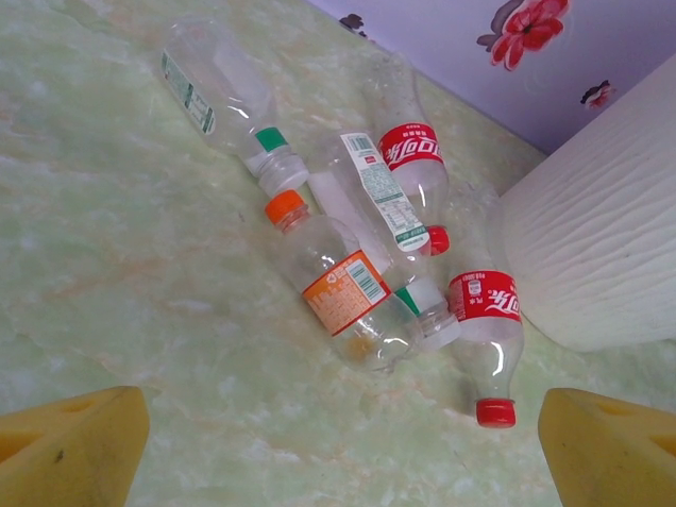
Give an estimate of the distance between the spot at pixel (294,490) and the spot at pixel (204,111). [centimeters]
29.0
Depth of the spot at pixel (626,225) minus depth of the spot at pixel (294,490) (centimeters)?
6.6
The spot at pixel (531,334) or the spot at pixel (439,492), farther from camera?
spot at pixel (531,334)
